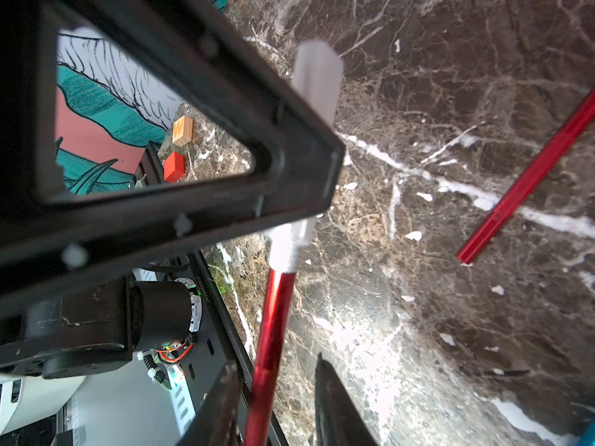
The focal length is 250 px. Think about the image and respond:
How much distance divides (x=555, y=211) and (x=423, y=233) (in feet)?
0.18

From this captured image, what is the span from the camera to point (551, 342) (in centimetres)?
12.1

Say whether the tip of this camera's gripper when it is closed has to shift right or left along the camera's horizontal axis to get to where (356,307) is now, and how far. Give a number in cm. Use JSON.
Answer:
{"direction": "right", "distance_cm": 4.8}

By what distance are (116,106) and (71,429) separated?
0.59 meters

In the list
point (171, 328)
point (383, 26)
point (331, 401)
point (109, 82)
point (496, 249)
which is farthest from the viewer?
point (109, 82)

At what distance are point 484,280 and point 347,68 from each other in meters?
0.17

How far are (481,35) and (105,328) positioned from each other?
0.31 m

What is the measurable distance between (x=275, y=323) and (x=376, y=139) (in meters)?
0.15

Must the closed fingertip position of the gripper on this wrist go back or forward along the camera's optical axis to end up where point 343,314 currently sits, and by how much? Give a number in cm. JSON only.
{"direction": "forward", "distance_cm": 8.3}

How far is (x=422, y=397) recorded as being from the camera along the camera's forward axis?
144 millimetres

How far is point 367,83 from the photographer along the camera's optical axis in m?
0.20

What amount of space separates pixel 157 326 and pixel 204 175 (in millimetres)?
172

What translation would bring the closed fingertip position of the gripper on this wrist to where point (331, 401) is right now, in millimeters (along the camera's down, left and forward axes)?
(-5, -18, -22)

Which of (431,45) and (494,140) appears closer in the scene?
(494,140)

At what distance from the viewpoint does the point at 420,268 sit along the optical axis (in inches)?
6.12

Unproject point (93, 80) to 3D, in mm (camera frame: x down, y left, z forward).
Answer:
(-196, 302, 344)

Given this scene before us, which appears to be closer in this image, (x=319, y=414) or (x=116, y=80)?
(x=319, y=414)

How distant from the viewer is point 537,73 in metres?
0.14

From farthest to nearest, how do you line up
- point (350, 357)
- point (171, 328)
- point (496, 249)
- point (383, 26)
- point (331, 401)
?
1. point (171, 328)
2. point (383, 26)
3. point (350, 357)
4. point (496, 249)
5. point (331, 401)

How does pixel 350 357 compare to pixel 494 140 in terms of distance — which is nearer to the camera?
pixel 494 140

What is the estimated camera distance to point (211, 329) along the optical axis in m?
0.24

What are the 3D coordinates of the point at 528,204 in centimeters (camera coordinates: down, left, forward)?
(-0.8, -11.1, 13.4)

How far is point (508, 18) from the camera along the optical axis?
0.500 feet

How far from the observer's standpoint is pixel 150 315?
0.722 feet

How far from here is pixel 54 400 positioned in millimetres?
435

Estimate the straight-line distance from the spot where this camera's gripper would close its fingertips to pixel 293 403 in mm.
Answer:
120

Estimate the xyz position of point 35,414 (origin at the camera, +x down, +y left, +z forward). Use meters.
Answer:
(0.354, 0.517, 0.434)
